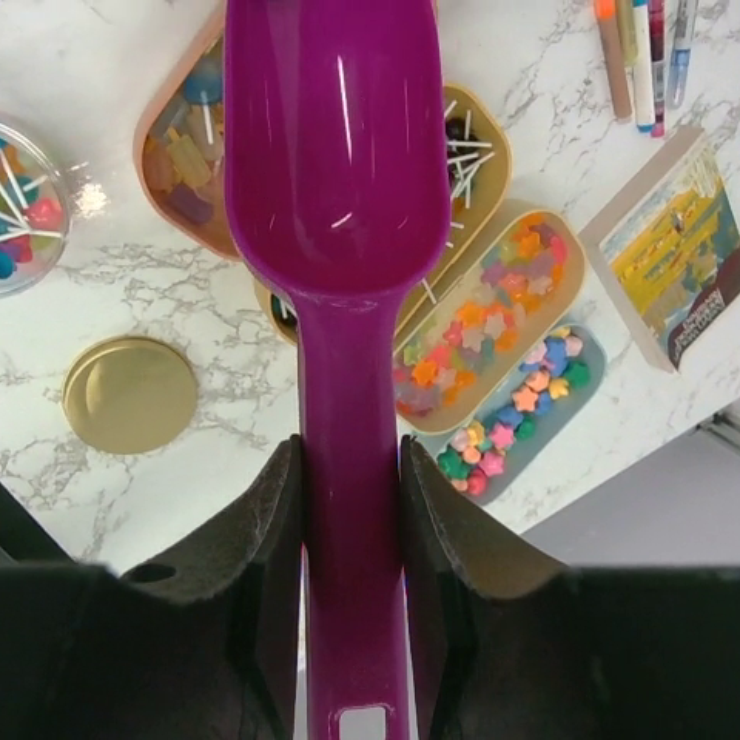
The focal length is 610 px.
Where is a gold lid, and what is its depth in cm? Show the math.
Position in the image: (130, 389)
Opposite edges: (63, 396), (196, 396)
Size in pixels = 196 - 63 = 133 px
True size: about 8.3 cm
Distance from the camera = focal length * true size / size in pixels = 610 * 8.3 / 133 = 38.1 cm
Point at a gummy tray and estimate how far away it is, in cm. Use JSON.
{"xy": [566, 409], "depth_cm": 55.1}
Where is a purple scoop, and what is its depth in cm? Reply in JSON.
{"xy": [336, 176], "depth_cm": 12.6}
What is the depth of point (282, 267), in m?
0.126
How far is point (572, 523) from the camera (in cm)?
74.5
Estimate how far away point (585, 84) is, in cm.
44.2
